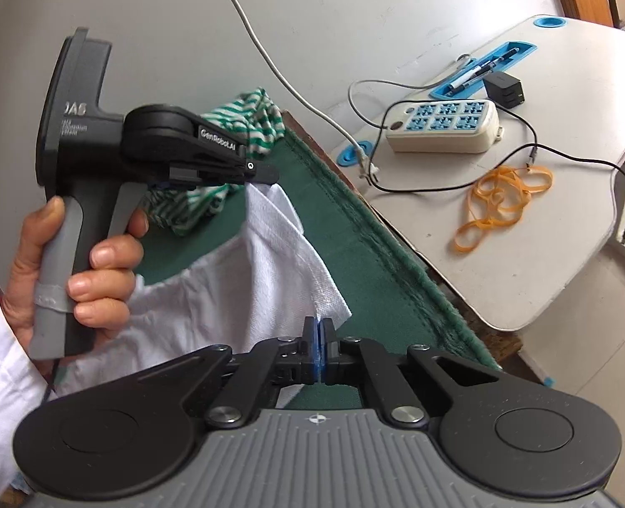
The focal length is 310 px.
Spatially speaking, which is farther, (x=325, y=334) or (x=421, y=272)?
(x=421, y=272)

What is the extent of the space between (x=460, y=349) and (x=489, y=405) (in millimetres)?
71

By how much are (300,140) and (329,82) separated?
27.1cm

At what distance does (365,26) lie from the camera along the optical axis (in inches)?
18.40

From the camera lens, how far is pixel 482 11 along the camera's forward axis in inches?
18.25

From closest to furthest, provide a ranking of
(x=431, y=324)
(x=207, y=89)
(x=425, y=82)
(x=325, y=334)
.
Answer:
(x=325, y=334) → (x=431, y=324) → (x=207, y=89) → (x=425, y=82)

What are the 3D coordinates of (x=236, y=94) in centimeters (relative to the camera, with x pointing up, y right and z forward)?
(29.4, -14.3, 50.0)

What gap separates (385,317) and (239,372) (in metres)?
0.10

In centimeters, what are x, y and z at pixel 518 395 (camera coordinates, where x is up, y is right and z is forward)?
(-3.3, 4.7, 5.3)

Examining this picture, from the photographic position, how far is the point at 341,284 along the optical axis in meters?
0.18

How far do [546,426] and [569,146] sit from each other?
1.274 feet

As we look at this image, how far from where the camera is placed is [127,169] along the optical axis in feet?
0.44

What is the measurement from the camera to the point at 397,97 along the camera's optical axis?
0.57m

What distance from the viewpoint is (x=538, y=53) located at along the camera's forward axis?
385mm

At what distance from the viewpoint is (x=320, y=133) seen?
1.894 ft

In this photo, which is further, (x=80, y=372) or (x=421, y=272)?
(x=80, y=372)

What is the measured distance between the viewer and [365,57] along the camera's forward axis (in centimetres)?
50.9

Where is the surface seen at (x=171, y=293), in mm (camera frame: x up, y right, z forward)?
(-39, -140, 279)

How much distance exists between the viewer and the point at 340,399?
0.14m

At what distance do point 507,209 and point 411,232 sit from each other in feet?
0.38

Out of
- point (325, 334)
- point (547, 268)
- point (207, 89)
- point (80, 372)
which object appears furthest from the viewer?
point (207, 89)

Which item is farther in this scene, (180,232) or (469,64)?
(469,64)

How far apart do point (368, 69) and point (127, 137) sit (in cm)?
55.1
